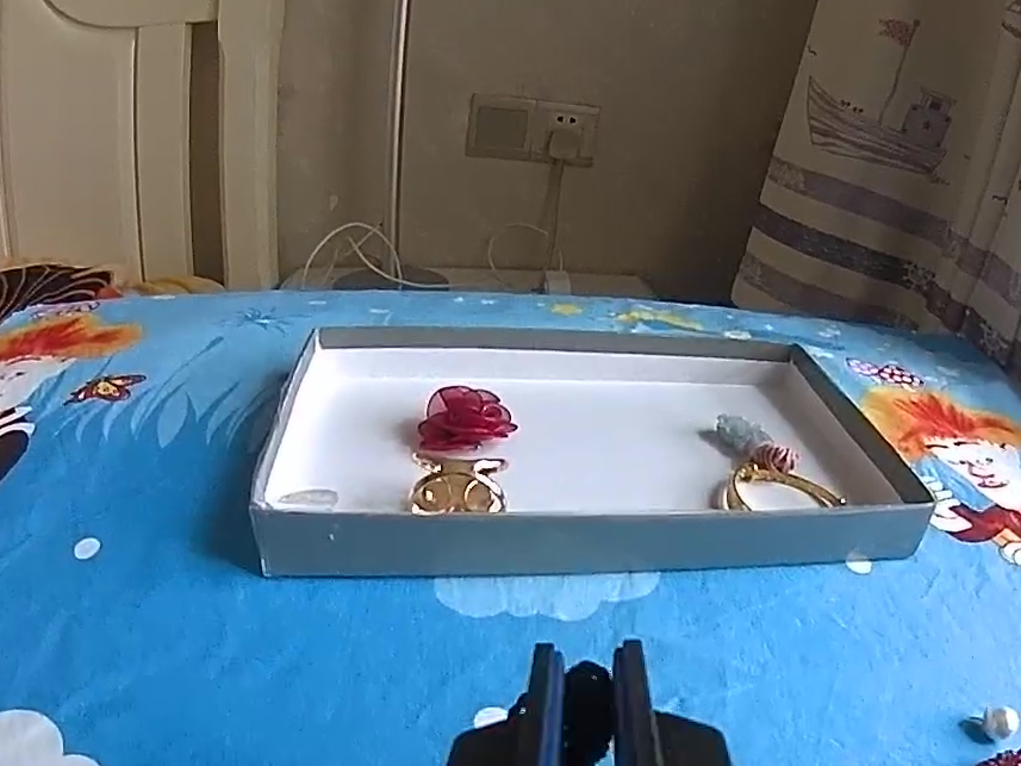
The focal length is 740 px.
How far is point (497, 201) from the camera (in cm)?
96.9
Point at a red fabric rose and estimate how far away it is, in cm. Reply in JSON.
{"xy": [462, 416], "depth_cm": 34.3}
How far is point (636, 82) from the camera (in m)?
0.901
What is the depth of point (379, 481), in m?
0.325
